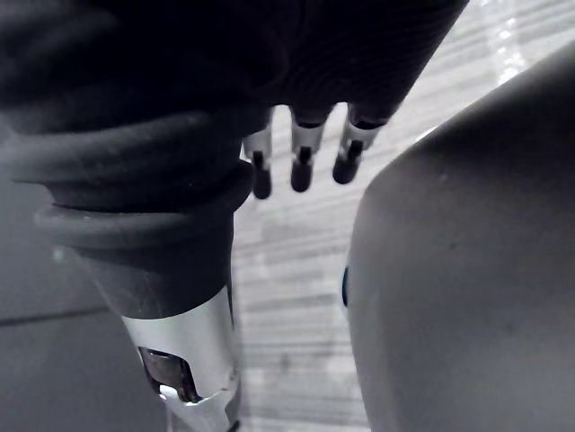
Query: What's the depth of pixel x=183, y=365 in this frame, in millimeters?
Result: I'd estimate 77 mm.
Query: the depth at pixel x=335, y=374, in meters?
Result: It's 0.602 m away.
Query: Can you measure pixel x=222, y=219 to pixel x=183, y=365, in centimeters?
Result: 4.5 cm or so.
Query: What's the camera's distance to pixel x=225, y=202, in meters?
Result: It's 0.063 m away.
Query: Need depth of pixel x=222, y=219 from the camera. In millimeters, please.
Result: I'd estimate 65 mm.
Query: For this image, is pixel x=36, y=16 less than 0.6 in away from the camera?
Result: no
